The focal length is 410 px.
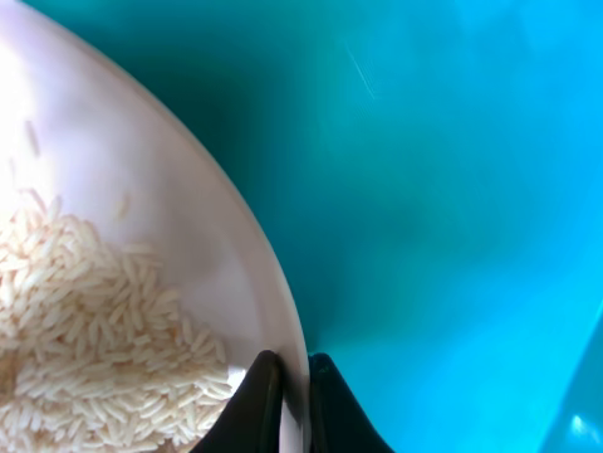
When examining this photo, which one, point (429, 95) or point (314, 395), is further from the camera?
point (429, 95)

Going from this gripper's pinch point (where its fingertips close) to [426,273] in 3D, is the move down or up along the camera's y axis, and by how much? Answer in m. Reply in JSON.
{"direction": "up", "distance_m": 0.022}

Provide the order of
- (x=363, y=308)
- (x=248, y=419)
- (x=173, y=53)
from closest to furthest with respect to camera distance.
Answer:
(x=248, y=419), (x=173, y=53), (x=363, y=308)

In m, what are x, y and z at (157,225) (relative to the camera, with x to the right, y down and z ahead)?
(-0.031, 0.000, 0.087)

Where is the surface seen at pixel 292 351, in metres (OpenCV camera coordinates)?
(-0.002, 0.027, 0.089)

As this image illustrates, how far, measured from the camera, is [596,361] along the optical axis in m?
0.116

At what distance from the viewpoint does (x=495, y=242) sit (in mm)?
106

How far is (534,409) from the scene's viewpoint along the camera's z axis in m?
0.121

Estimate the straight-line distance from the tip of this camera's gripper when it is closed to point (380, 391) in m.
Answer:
0.032

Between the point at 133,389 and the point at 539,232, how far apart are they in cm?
10.8

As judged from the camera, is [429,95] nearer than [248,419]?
No

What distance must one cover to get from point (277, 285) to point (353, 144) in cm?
3.7

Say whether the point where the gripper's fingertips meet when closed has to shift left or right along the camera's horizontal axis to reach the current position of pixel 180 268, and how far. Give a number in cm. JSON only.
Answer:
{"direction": "left", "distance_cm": 2.4}

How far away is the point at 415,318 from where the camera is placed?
0.108 m

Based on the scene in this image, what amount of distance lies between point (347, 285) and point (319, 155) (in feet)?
0.109

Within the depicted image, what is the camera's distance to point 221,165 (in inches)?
3.62

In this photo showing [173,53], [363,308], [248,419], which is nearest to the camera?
[248,419]

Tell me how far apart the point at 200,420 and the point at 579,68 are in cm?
12.4

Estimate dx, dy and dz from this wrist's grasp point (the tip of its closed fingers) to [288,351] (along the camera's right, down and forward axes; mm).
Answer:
(0, -7, -6)

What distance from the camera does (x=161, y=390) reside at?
0.309 ft

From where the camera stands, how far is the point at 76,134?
3.16 inches

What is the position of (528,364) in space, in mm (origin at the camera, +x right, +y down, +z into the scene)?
(65, 39, 117)

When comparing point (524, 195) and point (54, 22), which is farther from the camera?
point (524, 195)

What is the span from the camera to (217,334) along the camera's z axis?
93 millimetres

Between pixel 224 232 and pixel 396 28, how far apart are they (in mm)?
59

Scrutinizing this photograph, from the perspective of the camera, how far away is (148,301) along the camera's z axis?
90 mm
